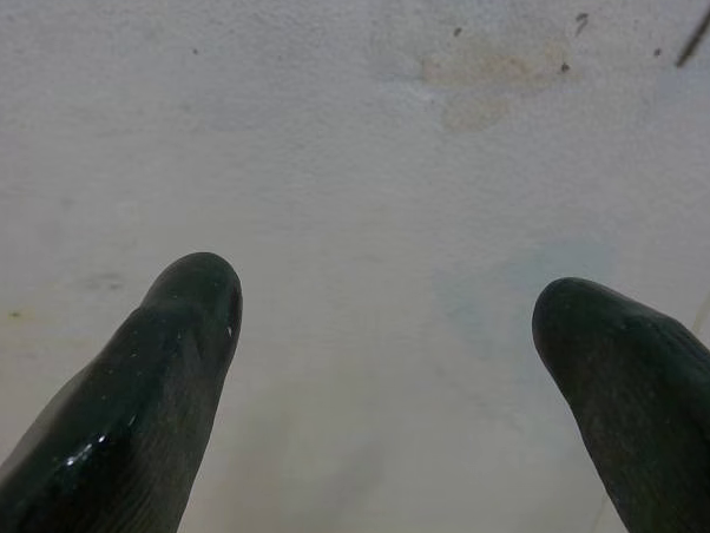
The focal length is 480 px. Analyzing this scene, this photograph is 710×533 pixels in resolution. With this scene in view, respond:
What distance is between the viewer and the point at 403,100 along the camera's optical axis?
0.905 feet

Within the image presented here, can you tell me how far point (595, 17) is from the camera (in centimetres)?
25.6

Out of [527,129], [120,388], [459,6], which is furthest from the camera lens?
[527,129]

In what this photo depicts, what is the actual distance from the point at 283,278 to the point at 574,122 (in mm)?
214

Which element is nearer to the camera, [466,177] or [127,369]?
[127,369]

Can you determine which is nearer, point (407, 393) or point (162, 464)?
point (162, 464)

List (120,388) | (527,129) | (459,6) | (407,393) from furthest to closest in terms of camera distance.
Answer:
(407,393) > (527,129) > (459,6) > (120,388)

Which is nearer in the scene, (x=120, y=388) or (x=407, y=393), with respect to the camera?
(x=120, y=388)

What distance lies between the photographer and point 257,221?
0.314 m

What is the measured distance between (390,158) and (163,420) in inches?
9.89

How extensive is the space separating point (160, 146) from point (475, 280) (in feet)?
0.751

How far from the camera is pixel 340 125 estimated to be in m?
0.281

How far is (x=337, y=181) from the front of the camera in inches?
11.87

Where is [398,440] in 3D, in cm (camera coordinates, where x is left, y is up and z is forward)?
(-4.0, -16.4, 45.6)

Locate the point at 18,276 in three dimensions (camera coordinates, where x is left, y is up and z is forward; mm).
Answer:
(228, -7, 327)

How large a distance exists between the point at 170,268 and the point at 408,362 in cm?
32.1

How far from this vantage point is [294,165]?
0.294m

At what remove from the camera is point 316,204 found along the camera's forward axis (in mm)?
310

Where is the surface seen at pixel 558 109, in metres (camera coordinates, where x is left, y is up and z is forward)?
(-0.121, 0.094, 0.284)

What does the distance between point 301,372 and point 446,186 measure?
19.2 centimetres

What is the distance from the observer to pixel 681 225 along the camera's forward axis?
0.338 m

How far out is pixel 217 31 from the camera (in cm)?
24.8

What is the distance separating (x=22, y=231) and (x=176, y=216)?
9.8cm
